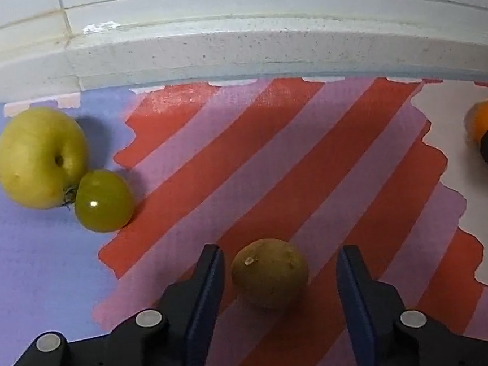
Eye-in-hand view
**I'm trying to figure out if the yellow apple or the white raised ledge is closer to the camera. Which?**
The yellow apple.

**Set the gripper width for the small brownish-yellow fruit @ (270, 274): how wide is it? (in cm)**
2.8 centimeters.

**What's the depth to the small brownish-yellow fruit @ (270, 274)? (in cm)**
11.9 centimeters.

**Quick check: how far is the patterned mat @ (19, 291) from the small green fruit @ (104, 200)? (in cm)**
6.6 centimeters.

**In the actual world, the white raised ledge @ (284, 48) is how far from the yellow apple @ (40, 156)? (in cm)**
13.6 centimeters.

